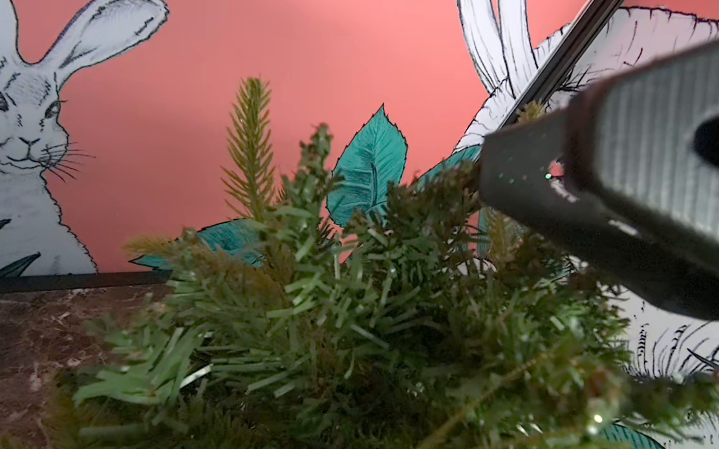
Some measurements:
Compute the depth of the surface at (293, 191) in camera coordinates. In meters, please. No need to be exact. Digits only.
0.12
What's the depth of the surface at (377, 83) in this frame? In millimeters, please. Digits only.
609
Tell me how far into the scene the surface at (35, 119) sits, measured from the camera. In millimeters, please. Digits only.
418
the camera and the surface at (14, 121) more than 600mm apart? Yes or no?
No.
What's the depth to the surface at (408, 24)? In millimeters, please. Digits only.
578
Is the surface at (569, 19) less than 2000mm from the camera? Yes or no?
Yes.
